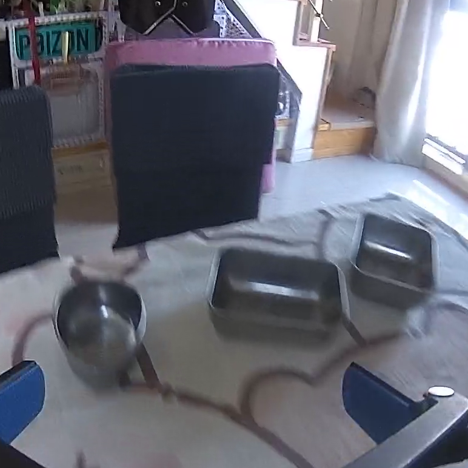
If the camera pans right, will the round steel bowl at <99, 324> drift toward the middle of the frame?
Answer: no
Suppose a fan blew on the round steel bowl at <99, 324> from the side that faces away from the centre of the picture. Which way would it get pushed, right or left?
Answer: right
